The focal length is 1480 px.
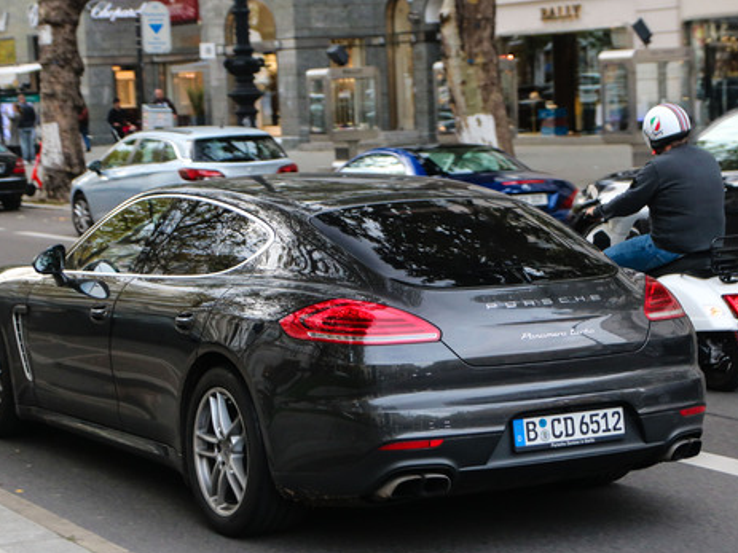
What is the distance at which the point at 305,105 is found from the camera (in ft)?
140

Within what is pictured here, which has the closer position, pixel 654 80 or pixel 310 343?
pixel 310 343

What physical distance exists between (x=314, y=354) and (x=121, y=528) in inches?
54.3

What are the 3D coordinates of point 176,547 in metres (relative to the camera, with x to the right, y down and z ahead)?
(-0.76, 1.06, 5.81)

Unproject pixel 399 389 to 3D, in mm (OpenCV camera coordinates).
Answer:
(107, 399, 5221)

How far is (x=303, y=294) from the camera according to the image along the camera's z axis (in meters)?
5.56

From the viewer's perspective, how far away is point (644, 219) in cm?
1114

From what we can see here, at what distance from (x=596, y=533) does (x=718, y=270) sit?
3109mm

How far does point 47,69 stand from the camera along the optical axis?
28.4 m

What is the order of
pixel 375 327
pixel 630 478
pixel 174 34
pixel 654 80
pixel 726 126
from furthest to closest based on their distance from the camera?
pixel 174 34 > pixel 654 80 > pixel 726 126 > pixel 630 478 > pixel 375 327

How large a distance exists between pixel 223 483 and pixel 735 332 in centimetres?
384

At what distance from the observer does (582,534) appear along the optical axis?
19.1 ft

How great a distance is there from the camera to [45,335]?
7.21m

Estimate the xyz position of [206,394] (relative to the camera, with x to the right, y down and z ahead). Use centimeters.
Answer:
(-64, 47, 587)

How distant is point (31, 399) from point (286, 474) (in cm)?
247

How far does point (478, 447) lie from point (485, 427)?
2.8 inches

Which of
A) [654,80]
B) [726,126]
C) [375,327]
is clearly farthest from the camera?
[654,80]

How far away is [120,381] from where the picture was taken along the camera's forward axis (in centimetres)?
652

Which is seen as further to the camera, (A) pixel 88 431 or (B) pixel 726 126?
(B) pixel 726 126

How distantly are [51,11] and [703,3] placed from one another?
13008mm

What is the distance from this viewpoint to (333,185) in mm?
6511

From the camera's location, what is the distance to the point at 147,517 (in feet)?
20.7
